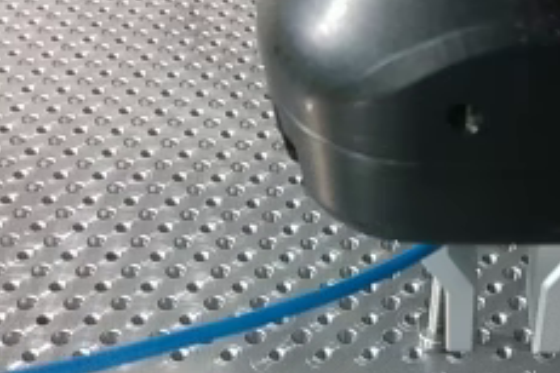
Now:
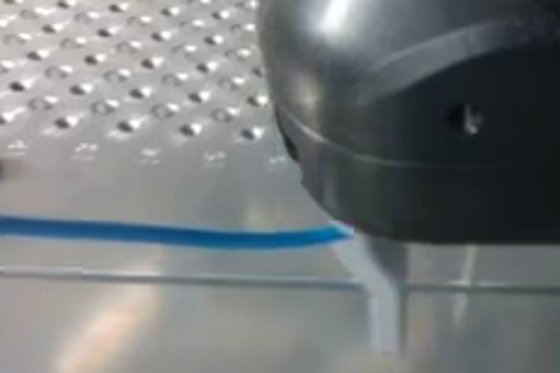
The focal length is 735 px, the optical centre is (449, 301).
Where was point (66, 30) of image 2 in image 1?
[83, 254]
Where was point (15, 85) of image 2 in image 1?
[43, 317]
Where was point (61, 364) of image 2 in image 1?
out of view
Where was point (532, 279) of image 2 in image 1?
out of view
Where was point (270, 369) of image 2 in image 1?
out of view
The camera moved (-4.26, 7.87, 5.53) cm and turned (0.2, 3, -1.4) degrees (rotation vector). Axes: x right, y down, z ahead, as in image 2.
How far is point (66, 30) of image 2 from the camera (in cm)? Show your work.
Match in image 1: (83, 254)
Lens distortion: small
With the camera's turn undone = (83, 254) rotated by (-0.2, -3, 1.4) degrees = (35, 246)
Parallax in y = 246 − 30 = 216 px
Pixels from centre = 246 − 301 = -55 px
Depth = (focal length × move down − pixels from centre × move ahead) / parallax = (735 × 7.87 − (-55) × 5.53) / 216 = (5784.45 − (-304.15)) / 216 = 6088.6 / 216 = 28.2 cm
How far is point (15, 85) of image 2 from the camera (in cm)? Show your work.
Match in image 1: (43, 317)
Lens distortion: small
With the camera's turn undone = (43, 317) rotated by (-0.2, -3, 1.4) degrees = (-9, 309)
Parallax in y = 309 − 85 = 224 px
Pixels from centre = 309 − 301 = 8 px
Depth = (focal length × move down − pixels from centre × move ahead) / parallax = (735 × 7.87 − 8 × 5.53) / 224 = (5784.45 − 44.24) / 224 = 5740.21 / 224 = 25.6 cm
